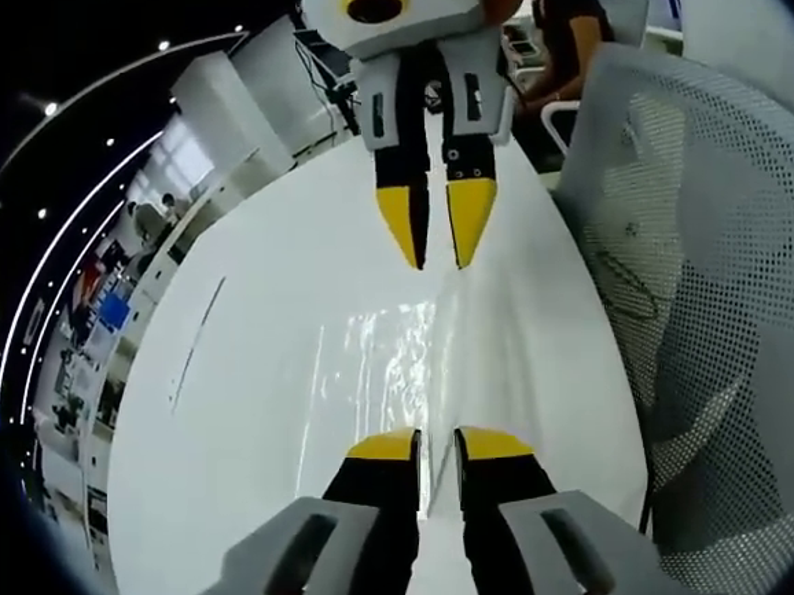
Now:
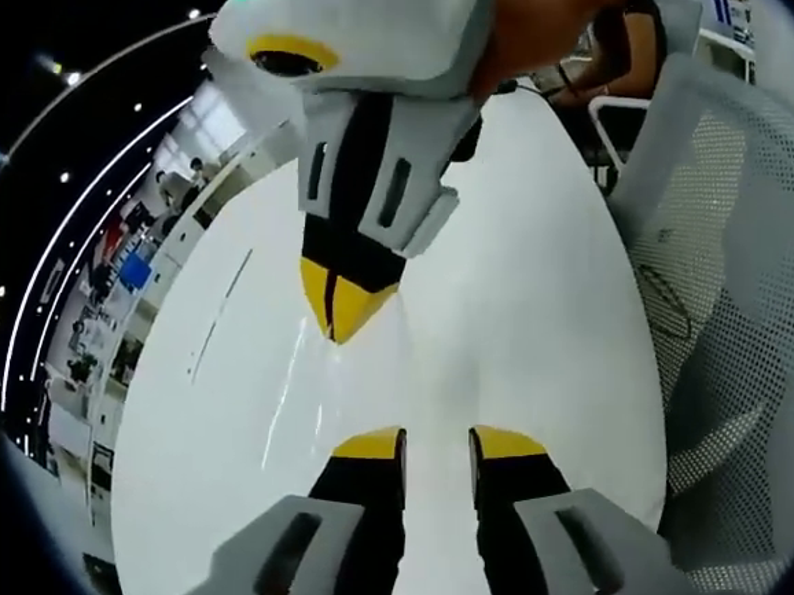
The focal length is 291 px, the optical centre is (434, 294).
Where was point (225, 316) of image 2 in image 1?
[205, 345]
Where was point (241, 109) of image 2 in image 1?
[209, 144]
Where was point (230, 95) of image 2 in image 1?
[198, 130]
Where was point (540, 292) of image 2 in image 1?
[498, 290]
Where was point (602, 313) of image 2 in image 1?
[559, 302]
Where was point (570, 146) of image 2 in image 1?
[522, 154]
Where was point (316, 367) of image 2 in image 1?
[293, 383]
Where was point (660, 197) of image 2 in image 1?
[607, 188]
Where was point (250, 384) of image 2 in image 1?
[232, 406]
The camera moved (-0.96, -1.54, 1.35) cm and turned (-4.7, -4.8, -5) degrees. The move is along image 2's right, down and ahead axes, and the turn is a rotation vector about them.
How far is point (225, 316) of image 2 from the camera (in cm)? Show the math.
Same point in image 1: (205, 345)
Lens distortion: too large to triangulate
Depth ≈ 39.5 cm
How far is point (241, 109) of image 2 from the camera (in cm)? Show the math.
Same point in image 1: (209, 144)
Lens distortion: too large to triangulate
Depth ≈ 301.0 cm
